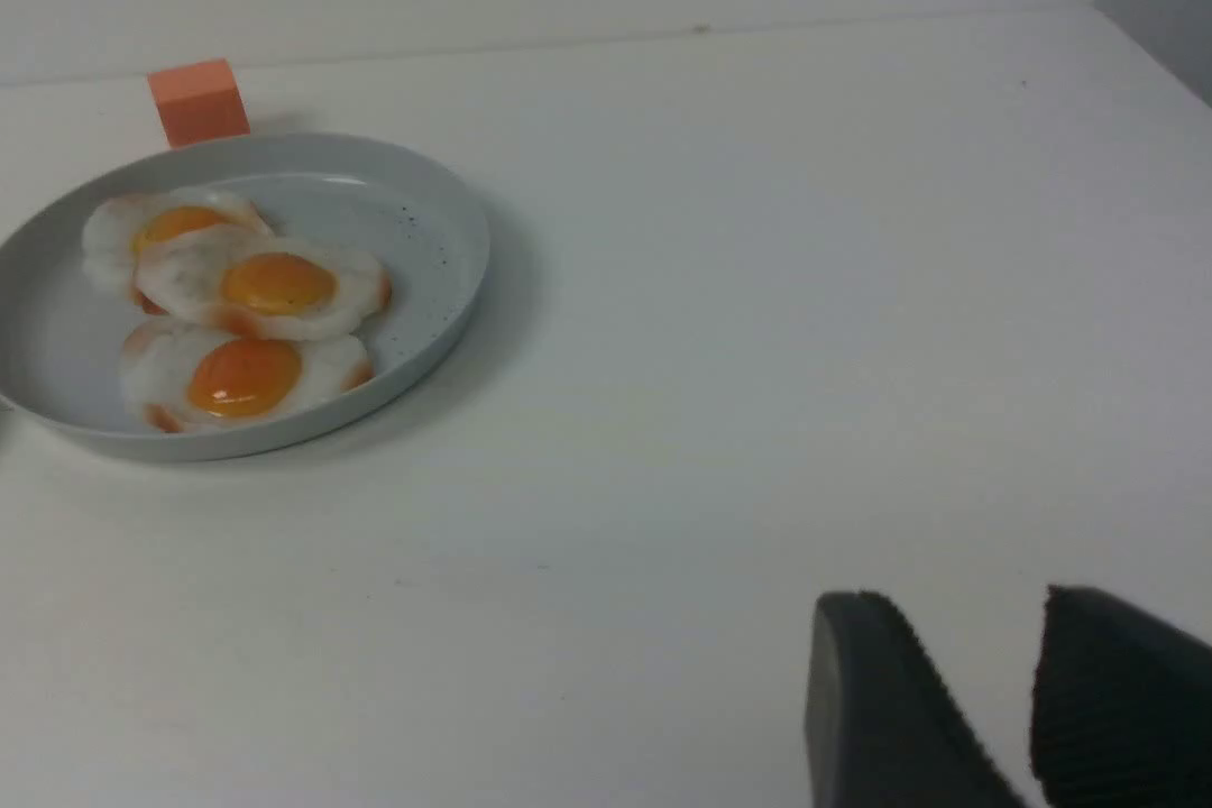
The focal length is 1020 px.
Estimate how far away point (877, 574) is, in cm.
28.9
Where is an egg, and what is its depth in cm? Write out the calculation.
Location: (210, 379)
Edges: (119, 370), (343, 392)
Apparent size = √((343 − 119)² + (392 − 370)²) = 225 px
Real size ≈ 8.0 cm
Distance = focal length × real size ÷ apparent size = 1020 × 8.0 ÷ 225 = 36.3 cm
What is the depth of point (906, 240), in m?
0.403
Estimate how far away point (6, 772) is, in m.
0.255
